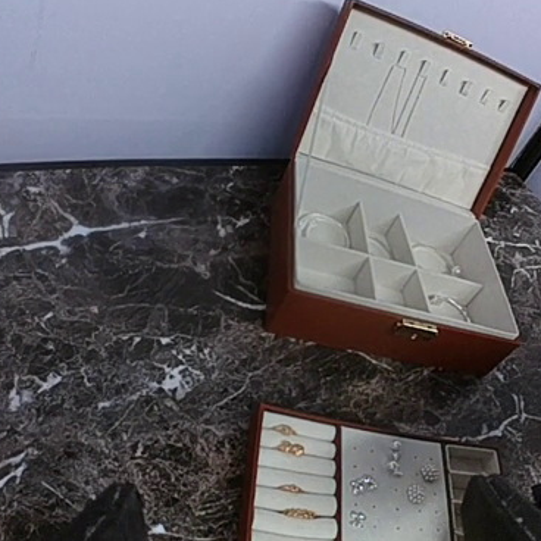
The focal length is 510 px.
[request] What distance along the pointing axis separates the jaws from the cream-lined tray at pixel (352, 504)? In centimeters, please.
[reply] 14.5 centimeters forward.
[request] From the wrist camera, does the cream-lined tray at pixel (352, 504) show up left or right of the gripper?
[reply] I'm going with right.
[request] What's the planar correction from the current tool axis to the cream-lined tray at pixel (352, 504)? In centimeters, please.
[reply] It's 3.5 centimeters right and 19.8 centimeters down.
